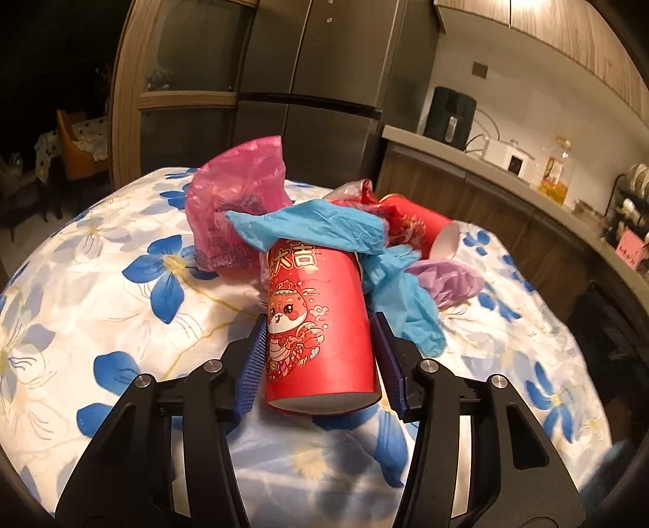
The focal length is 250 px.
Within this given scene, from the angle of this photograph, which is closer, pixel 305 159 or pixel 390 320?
pixel 390 320

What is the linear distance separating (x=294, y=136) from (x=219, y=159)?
865 mm

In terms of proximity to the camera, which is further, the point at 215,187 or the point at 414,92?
the point at 414,92

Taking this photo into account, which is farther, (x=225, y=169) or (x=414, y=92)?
(x=414, y=92)

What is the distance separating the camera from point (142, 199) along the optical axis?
272 millimetres

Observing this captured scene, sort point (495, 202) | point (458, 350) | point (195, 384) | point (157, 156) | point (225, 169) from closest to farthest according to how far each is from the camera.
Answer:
point (195, 384)
point (225, 169)
point (458, 350)
point (495, 202)
point (157, 156)

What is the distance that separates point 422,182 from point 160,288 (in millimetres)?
889

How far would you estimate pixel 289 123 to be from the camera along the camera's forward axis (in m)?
0.881

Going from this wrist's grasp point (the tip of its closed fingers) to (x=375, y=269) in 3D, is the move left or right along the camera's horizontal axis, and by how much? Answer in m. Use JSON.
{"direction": "right", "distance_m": 0.037}

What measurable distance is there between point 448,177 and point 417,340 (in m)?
0.796

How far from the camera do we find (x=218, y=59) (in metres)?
0.850

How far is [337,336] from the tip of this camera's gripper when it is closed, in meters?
0.037

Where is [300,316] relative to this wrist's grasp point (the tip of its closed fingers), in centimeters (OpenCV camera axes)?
(-0.8, -1.1, -3.2)

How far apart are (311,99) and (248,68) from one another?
0.434 metres

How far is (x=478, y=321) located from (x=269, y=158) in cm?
23.7

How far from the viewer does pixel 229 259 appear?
0.567 feet

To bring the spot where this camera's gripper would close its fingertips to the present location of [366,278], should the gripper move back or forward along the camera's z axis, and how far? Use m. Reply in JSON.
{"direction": "forward", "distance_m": 0.037}

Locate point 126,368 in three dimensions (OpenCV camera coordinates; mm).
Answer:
(-112, 63, 97)

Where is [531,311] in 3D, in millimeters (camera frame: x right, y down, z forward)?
(315, 80, 265)

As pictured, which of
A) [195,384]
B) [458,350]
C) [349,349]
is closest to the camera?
[195,384]

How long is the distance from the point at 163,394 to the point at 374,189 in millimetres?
989

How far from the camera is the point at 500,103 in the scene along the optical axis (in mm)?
874

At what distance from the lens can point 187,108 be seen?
855mm

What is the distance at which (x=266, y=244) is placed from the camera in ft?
0.392

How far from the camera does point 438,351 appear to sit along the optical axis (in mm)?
168

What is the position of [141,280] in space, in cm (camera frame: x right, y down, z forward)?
(-14.4, 1.8, 15.8)

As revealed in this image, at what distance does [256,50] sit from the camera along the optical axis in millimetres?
806
